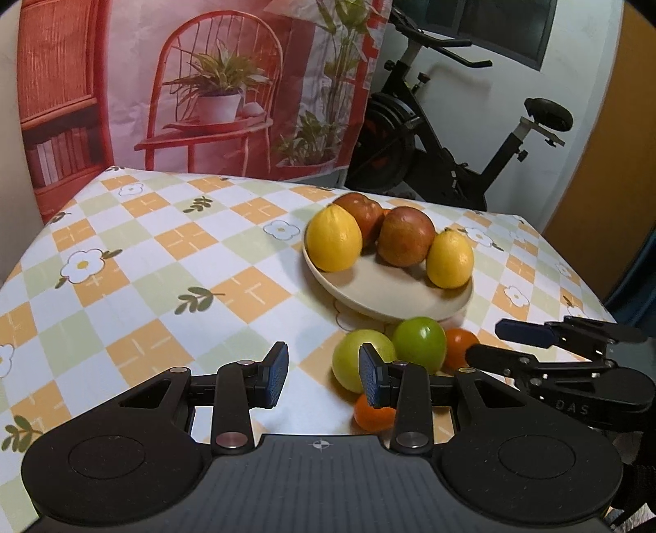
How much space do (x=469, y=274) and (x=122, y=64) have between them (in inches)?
30.60

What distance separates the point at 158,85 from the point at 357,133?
0.94 metres

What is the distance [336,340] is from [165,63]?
73.3 centimetres

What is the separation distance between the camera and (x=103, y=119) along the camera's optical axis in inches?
19.43

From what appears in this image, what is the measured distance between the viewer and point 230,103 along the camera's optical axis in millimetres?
748

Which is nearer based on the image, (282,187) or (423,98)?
(282,187)

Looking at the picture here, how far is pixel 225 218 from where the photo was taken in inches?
14.54

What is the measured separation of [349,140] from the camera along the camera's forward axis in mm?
1266

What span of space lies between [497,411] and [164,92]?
83.0 cm

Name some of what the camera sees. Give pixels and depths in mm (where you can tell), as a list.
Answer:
- beige plate (409, 304): 307 mm
- checked flower cloth (163, 263): 289 mm
- exercise bike (437, 162)

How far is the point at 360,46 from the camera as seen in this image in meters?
0.94

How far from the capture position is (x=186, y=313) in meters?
0.25

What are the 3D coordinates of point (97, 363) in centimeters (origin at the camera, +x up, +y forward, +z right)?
(-6.8, 19.0, -17.8)

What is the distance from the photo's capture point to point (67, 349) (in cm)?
18.8

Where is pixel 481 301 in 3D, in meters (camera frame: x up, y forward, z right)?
(-0.029, 0.338, 0.196)

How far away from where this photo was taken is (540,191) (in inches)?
45.87

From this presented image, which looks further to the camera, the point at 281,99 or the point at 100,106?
the point at 281,99

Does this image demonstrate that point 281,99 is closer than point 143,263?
No
